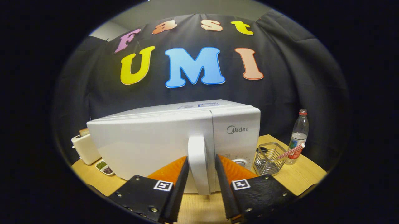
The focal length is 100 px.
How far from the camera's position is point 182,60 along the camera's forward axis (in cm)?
52.9

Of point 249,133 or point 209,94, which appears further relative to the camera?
point 209,94

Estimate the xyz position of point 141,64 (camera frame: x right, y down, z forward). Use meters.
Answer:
(-0.415, -0.404, 0.509)

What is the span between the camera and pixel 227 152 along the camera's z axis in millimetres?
139

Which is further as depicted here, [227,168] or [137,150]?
[137,150]

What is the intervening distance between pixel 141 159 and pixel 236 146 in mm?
164

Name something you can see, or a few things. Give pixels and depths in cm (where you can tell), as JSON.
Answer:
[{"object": "white microwave", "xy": [174, 136], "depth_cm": 13.5}, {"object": "red-and-white striped straw", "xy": [293, 150]}, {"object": "wire basket", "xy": [269, 158]}, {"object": "round knob", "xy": [240, 162]}, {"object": "light wooden table", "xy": [293, 177]}, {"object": "door handle", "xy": [199, 165]}]

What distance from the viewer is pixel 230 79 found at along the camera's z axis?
55.6cm

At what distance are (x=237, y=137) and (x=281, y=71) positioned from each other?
755mm

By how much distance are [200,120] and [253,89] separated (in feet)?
1.890

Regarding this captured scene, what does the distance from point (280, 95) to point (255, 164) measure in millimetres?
572

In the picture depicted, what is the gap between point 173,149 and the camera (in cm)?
13.8

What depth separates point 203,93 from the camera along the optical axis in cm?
56.4

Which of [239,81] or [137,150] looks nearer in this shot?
[137,150]

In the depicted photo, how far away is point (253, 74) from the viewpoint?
55.5 centimetres

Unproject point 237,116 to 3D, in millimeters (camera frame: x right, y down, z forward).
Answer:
(45, 2, 129)

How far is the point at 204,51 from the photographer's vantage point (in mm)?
527

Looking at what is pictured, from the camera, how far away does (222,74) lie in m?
0.551
